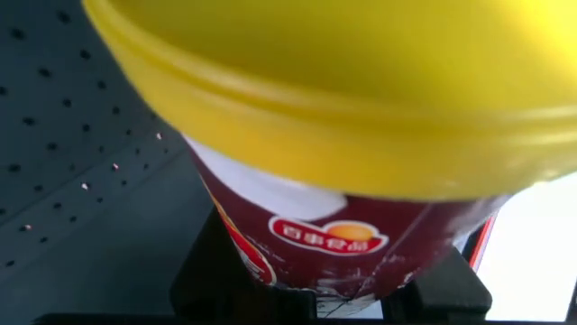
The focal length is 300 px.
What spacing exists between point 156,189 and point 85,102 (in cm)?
11.2

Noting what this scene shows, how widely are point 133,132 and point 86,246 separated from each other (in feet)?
0.349

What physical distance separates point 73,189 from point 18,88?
9.2cm

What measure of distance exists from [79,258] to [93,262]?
1.3 centimetres

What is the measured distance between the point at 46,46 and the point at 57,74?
0.057 feet

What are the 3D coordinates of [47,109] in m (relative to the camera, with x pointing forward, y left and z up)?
(0.186, 0.154, 0.036)

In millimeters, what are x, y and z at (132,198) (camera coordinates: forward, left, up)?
(284, 151, -31)

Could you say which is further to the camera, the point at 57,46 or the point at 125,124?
the point at 125,124

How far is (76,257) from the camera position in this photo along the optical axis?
9.60 inches

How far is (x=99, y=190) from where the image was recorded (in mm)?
254

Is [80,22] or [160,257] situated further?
[160,257]

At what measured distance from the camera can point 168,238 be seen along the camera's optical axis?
25.7 cm

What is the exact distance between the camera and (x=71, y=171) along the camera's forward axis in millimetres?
224

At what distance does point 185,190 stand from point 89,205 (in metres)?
0.081

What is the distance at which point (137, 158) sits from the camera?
0.271 metres

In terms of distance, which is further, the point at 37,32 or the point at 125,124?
the point at 125,124

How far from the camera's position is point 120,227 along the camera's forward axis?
0.865 feet

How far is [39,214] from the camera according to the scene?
220 millimetres

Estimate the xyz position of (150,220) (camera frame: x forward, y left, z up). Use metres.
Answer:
(0.269, 0.127, -0.050)

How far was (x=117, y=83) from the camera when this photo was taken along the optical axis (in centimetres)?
21.5

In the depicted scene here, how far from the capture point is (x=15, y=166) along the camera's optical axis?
0.192m
